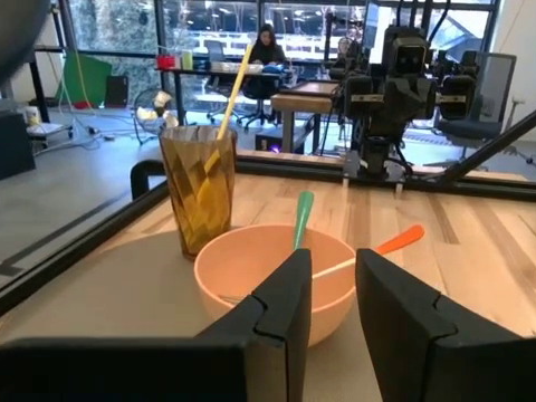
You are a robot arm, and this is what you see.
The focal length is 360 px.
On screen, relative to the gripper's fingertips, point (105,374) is lower.
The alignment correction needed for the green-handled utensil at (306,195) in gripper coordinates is 0.7 cm left and 7.3 cm down.
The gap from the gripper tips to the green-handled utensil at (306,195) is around 29.6 cm.
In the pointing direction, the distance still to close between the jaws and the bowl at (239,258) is 23.8 cm.
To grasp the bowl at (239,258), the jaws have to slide left.
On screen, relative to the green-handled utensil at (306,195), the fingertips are lower.
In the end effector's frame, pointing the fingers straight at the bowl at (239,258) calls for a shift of 7.7 cm left and 12.5 cm down.
